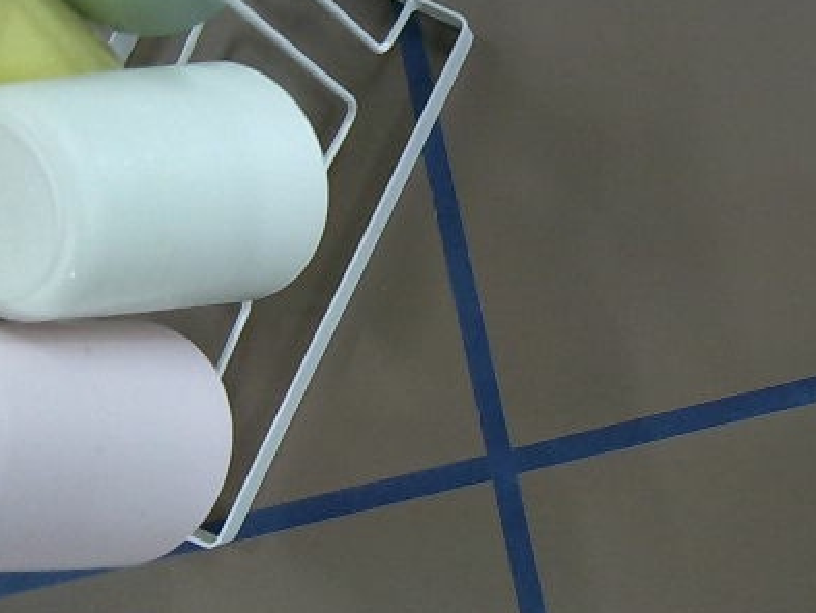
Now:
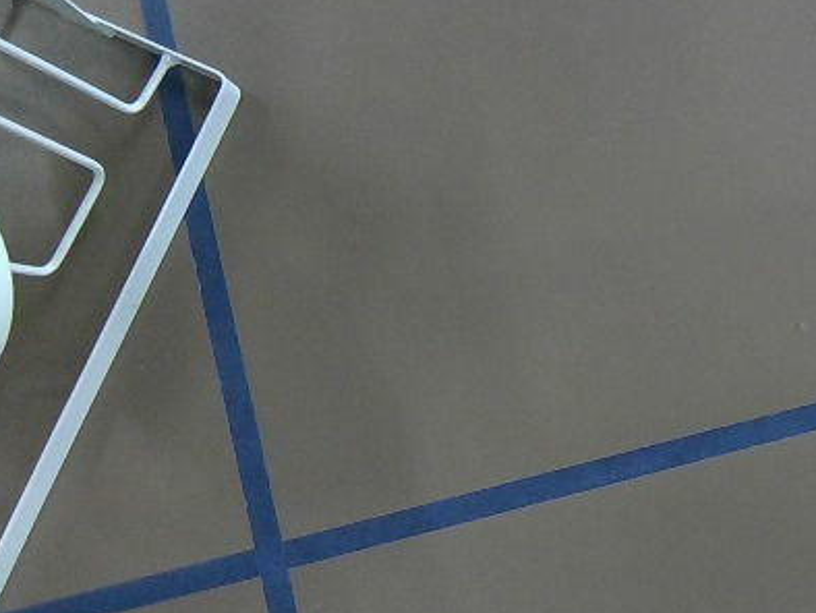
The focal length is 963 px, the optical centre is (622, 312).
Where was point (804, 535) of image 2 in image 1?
out of view
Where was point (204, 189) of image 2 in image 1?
[439, 125]
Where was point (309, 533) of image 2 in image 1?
[536, 441]
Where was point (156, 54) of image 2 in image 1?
[398, 0]
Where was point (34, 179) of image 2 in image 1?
hidden
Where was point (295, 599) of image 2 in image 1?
[523, 502]
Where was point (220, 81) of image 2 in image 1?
[460, 24]
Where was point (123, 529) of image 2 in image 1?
[367, 434]
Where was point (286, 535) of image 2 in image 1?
[515, 443]
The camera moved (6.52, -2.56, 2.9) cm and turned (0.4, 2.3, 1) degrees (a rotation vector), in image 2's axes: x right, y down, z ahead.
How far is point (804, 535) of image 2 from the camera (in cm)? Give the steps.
Same point in image 1: out of view, so can't triangulate
Depth by eye ≈ 34.8 cm
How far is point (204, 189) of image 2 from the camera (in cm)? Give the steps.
Same point in image 1: (439, 125)
Lens distortion: small
With the camera's turn undone = (439, 125) rotated by (-0.4, -2.3, -1) degrees = (396, 134)
Shift in x = 396 - 204 = 192 px
Pixels from centre = 396 - 622 = -226 px
Depth = (focal length * move right - pixels from centre * move ahead) / shift = (963 * 6.52 - (-226) * 2.9) / 192 = (6278.76 - (-655.4)) / 192 = 6934.16 / 192 = 36.1 cm
